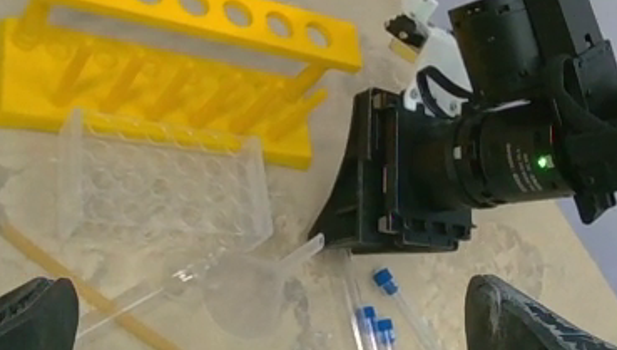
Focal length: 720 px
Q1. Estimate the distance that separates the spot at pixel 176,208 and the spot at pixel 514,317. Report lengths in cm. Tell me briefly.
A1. They're about 38.8 cm apart.

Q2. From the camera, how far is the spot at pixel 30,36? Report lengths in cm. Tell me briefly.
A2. Close to 45.8 cm.

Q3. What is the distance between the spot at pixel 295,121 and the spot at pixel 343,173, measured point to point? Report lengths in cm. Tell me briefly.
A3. Somewhere around 7.5 cm.

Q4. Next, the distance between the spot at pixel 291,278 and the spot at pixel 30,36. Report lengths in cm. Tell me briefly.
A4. ~24.0 cm

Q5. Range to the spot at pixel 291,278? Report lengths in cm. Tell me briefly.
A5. I'd estimate 51.6 cm.

